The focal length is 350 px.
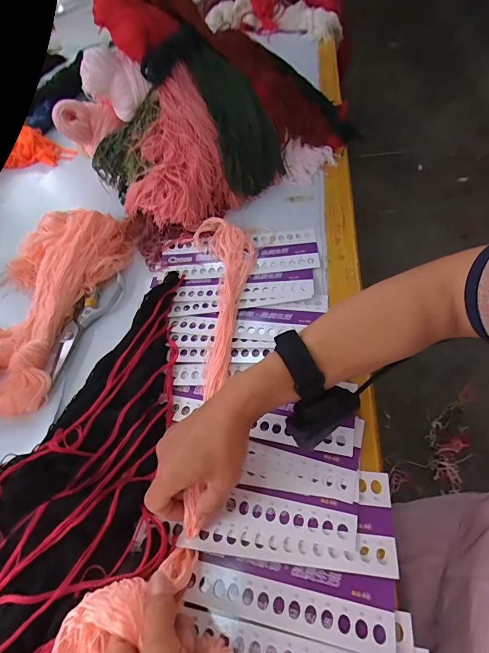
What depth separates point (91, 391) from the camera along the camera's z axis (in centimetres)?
43.5

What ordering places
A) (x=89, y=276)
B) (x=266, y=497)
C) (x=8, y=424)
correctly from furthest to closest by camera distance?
(x=89, y=276), (x=8, y=424), (x=266, y=497)

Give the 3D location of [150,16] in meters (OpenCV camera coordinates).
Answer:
(-0.144, -0.473, 0.539)

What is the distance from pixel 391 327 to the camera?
30.0 centimetres

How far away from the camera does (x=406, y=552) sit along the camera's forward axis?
0.385 m

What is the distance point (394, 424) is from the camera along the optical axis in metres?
1.031

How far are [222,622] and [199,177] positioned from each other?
21.74 inches

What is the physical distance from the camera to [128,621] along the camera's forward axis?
0.259 metres

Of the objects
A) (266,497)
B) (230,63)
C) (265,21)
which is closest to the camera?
(266,497)

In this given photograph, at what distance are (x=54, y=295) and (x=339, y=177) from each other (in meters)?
0.504

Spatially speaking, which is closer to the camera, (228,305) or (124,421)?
(124,421)

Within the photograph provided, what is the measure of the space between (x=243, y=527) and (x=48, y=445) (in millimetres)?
219

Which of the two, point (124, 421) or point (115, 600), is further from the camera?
point (124, 421)

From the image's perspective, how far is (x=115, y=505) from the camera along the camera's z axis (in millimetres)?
336

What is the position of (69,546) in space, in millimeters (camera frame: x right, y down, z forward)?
(-156, 196, 315)

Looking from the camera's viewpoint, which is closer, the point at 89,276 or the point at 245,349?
the point at 245,349

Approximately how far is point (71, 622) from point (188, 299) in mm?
359

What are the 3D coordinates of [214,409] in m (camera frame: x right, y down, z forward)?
(-0.026, 0.071, 0.300)

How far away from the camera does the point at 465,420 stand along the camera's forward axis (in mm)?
1010

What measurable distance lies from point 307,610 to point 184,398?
233 millimetres

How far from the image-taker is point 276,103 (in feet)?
2.015

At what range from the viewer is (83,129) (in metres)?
0.606
